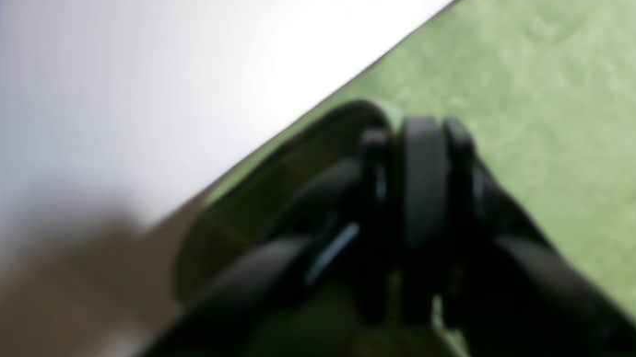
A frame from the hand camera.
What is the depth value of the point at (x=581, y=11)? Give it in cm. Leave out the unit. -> 27.6
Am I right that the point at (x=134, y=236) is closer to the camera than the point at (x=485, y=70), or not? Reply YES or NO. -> YES
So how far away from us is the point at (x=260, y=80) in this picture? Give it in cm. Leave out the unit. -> 20.2
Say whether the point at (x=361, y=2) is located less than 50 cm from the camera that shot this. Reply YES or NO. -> YES
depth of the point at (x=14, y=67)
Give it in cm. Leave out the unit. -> 17.3
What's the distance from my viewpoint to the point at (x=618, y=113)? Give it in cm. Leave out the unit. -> 28.6
